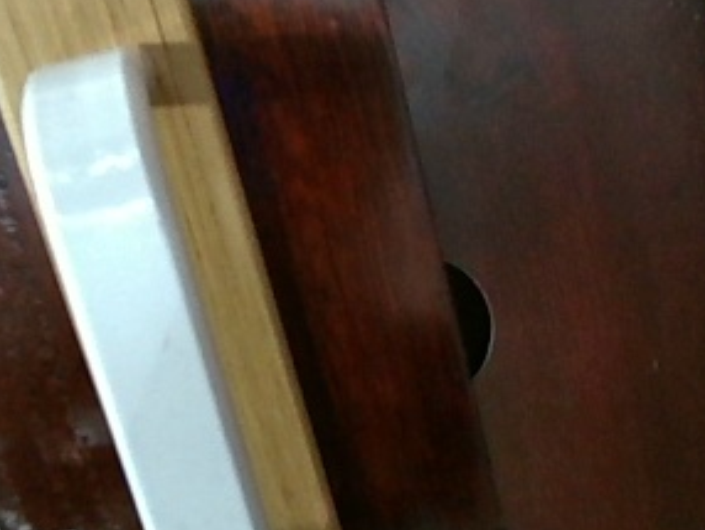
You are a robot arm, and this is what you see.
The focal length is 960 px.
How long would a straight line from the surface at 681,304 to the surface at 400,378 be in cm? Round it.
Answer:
From the surface at 681,304 to the surface at 400,378 it is 15 cm.
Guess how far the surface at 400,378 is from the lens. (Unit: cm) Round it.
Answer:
The camera's distance to the surface at 400,378 comes out to 15 cm.
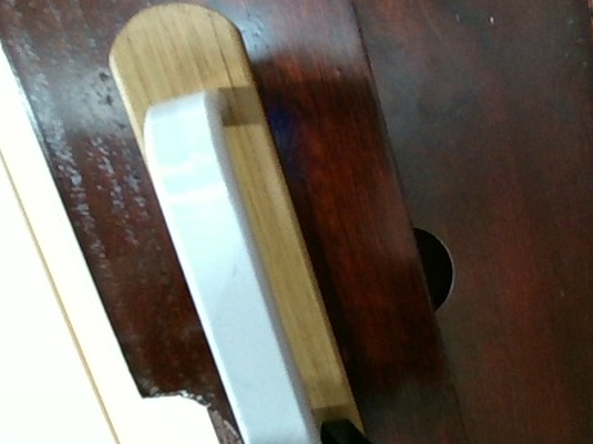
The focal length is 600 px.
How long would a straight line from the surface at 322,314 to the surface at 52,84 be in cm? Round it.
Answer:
From the surface at 322,314 to the surface at 52,84 it is 8 cm.
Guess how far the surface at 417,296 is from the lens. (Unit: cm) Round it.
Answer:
The camera's distance to the surface at 417,296 comes out to 15 cm.
